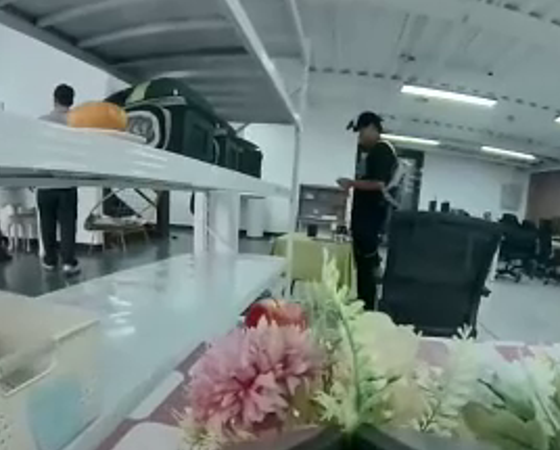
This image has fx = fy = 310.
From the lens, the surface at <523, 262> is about 462 cm away.
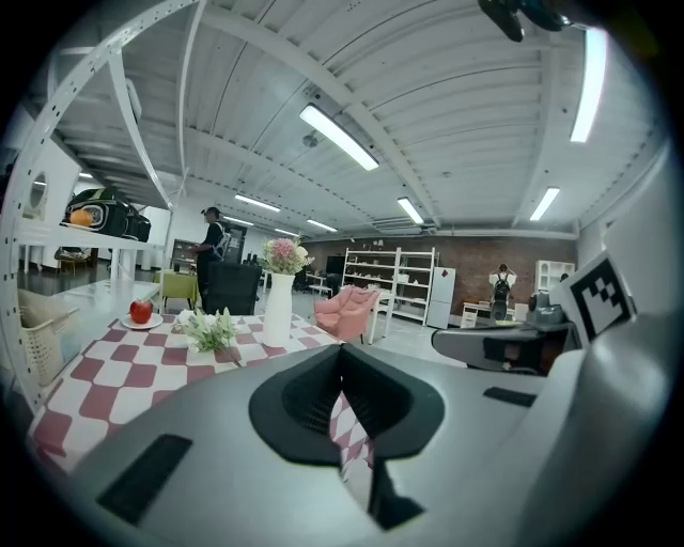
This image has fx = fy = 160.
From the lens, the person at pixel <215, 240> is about 215 cm away.
